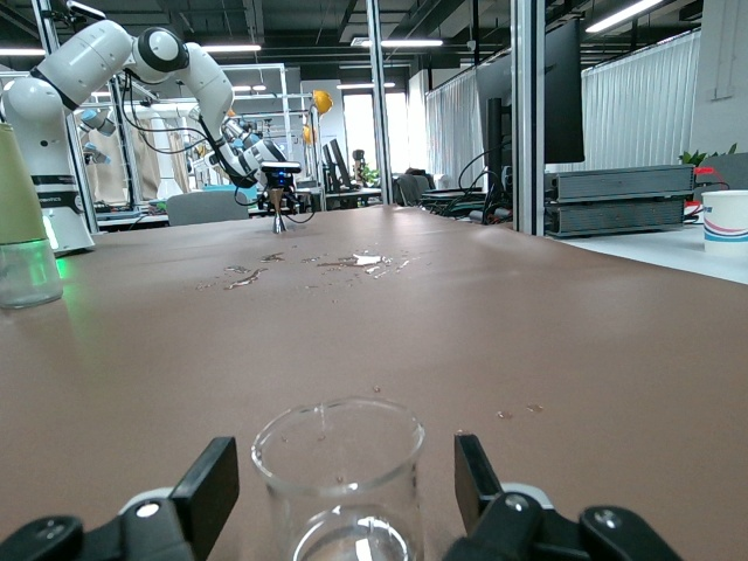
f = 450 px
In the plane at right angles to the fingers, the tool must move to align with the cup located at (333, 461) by 0.9 cm left and 2.8 cm down.
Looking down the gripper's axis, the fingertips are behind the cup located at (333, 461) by 4.2 cm.
